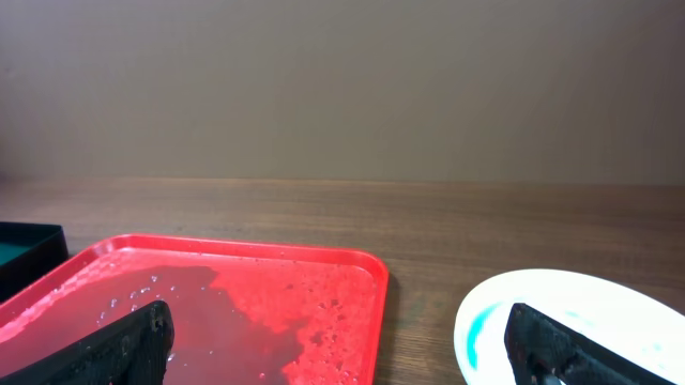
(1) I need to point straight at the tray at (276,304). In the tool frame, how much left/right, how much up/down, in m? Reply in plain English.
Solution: To center the tray at (276,304) on the tool axis, the gripper moves 0.067 m to the left and 0.186 m down.
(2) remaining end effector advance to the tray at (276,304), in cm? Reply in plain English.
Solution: The axial distance from the jaws to the tray at (276,304) is 20.7 cm.
